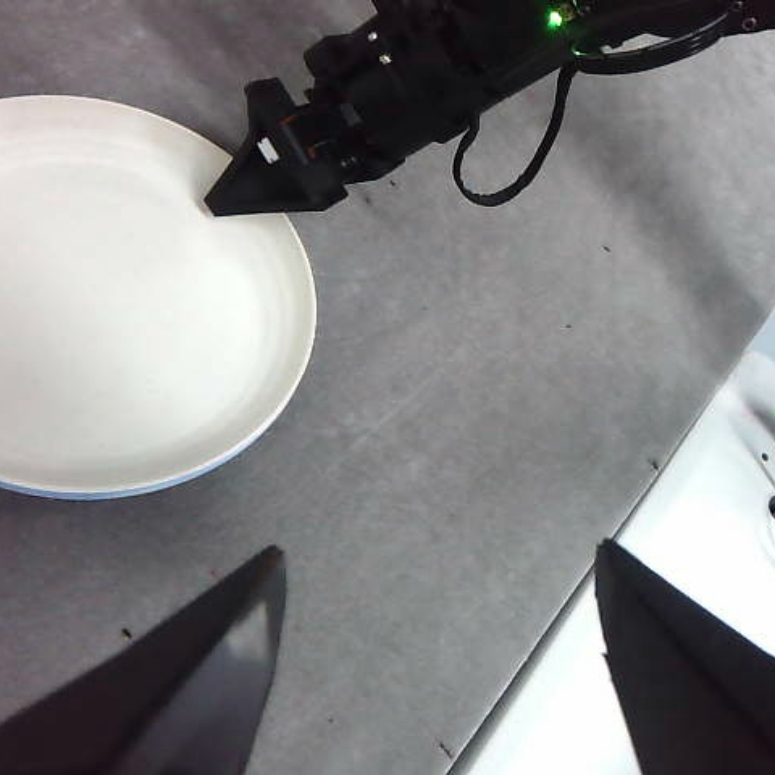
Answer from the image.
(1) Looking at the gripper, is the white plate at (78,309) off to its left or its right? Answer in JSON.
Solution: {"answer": "left"}
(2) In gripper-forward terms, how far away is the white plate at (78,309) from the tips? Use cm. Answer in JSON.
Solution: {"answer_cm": 22}
